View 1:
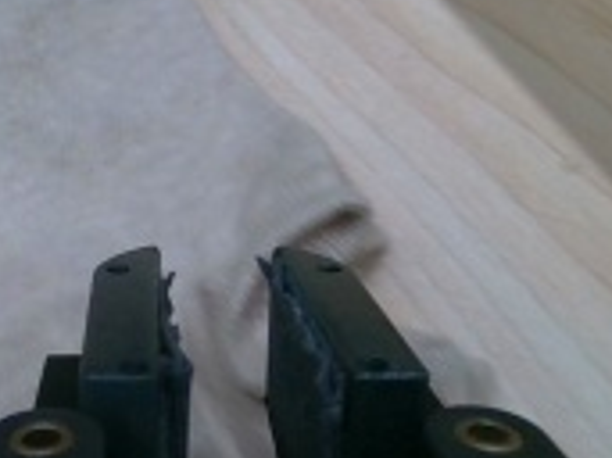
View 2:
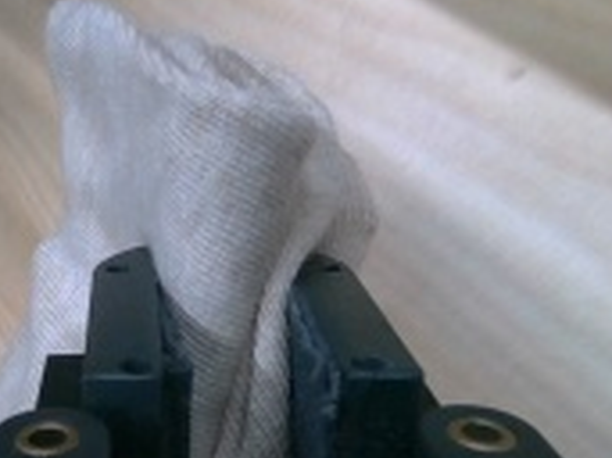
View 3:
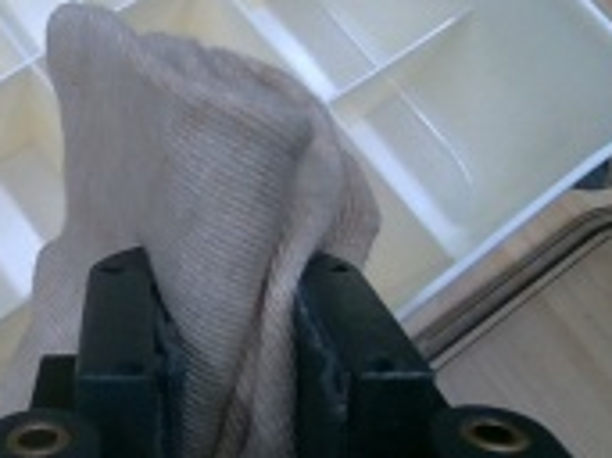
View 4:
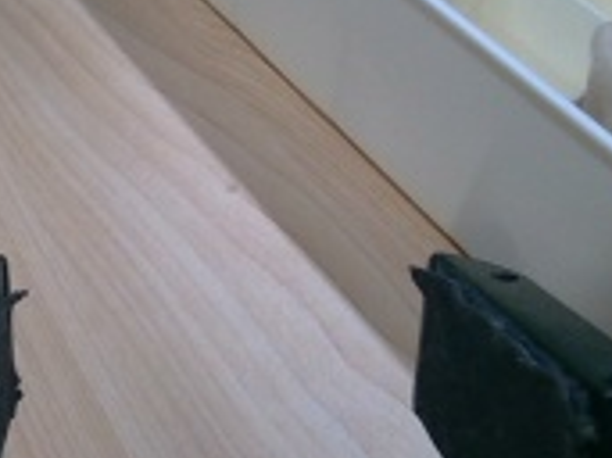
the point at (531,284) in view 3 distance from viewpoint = 284 millimetres
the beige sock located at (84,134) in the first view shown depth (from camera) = 162 millimetres
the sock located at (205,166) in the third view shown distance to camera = 87 millimetres
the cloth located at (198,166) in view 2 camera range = 85 millimetres
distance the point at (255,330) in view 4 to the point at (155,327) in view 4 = 30 millimetres
